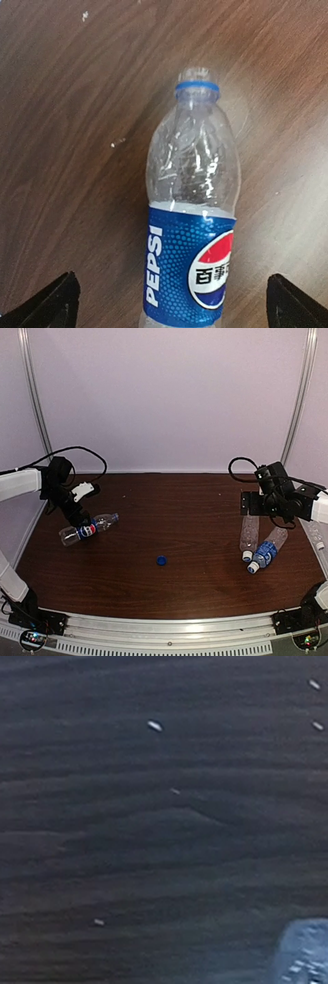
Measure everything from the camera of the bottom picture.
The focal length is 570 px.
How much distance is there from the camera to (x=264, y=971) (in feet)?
0.916

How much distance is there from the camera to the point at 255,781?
13.22 inches

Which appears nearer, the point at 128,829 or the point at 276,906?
the point at 276,906

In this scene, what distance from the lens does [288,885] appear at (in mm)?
301

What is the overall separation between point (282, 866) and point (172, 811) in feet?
0.237

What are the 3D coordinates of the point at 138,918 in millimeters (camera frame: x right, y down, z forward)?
(-14, 53, 302)

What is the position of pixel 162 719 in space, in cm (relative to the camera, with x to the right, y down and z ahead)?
(-0.2, -6.5, 36.8)

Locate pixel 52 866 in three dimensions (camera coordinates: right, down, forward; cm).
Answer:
(-6.5, 2.6, 32.4)

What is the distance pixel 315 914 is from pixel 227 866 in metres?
0.056

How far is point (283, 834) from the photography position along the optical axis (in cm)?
31.6

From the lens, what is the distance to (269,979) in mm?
232

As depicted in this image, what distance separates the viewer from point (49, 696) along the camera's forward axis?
392 millimetres

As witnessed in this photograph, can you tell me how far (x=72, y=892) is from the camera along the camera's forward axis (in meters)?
0.314

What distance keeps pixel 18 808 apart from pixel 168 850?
0.329 ft

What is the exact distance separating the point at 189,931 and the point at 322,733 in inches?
6.06

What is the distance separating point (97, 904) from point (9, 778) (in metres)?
0.111

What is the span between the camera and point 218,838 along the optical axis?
1.049 feet

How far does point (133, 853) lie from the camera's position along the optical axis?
0.321 metres

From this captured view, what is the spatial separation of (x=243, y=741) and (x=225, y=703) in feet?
0.114
